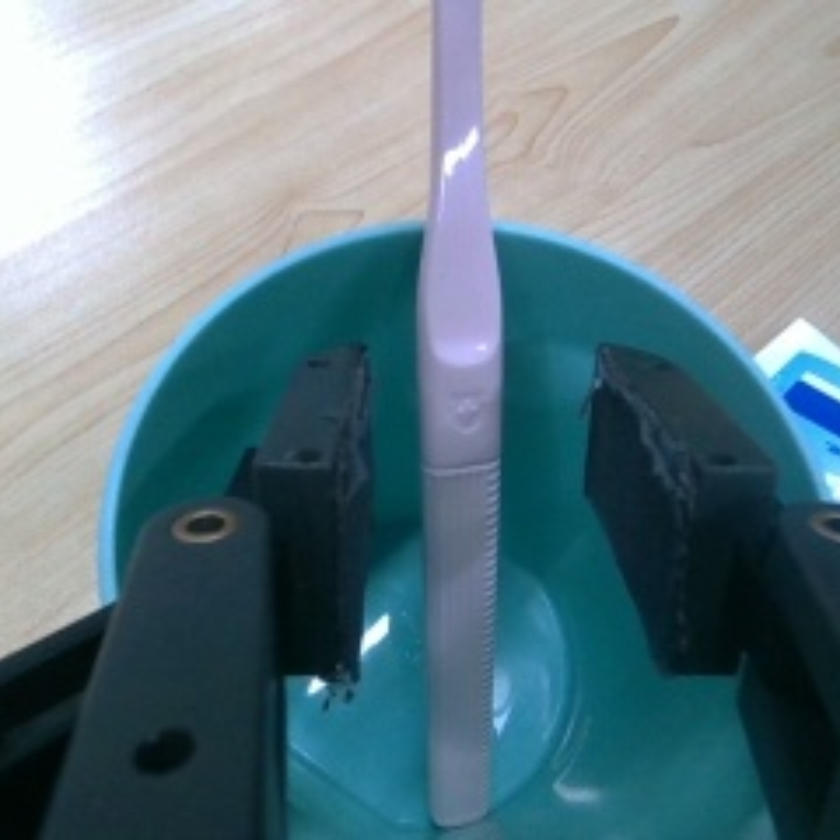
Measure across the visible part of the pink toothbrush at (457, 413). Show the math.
Real span ≈ 1.0 cm
Edges: (421, 413), (502, 413)
Span in the image = 502 - 421 = 81 px
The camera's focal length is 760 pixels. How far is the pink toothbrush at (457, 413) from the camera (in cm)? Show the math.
Depth = focal length × real span / span in the image = 760 × 1.0 / 81 = 9.4 cm
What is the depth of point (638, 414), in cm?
8.8
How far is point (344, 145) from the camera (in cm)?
25.4
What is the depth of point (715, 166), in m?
0.267
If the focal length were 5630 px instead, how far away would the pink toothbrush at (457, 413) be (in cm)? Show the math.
Depth = focal length × real span / span in the image = 5630 × 1.0 / 81 = 69.5 cm
